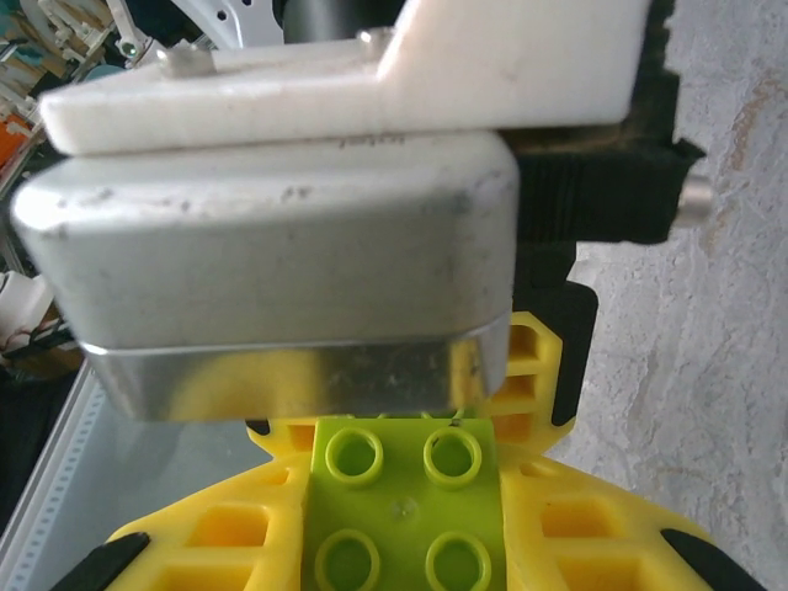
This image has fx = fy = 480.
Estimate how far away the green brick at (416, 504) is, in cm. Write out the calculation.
Actual span: about 2.9 cm
Endpoints: (308, 504), (500, 504)
Span in pixels = 500 - 308 = 192 px
Depth = focal length * actual span / span in pixels = 480 * 2.9 / 192 = 7.2 cm
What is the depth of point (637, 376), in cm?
23.9
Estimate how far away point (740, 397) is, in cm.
21.0
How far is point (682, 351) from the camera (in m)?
0.232
